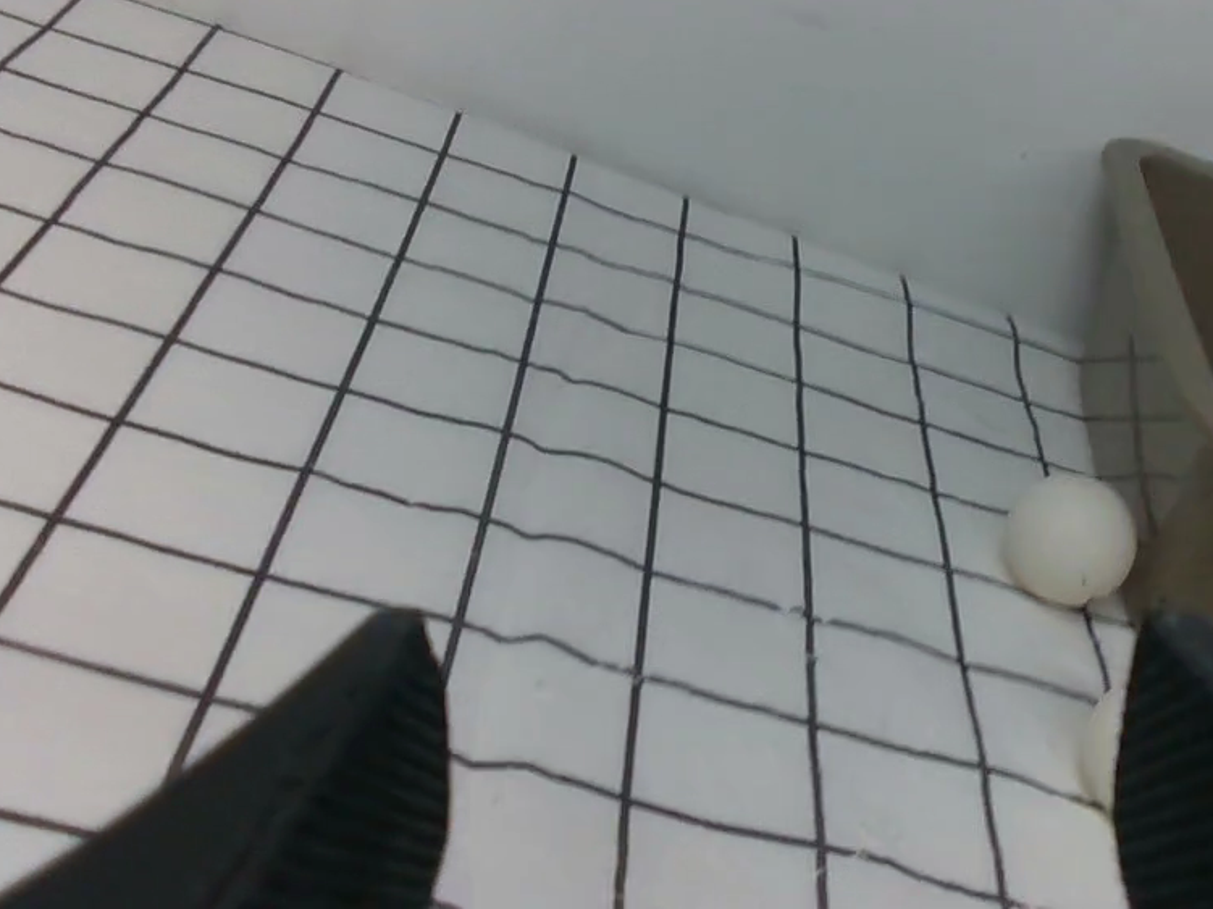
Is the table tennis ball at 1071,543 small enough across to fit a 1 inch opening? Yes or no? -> No.
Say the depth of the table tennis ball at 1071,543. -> Roughly 0.446 metres from the viewpoint.
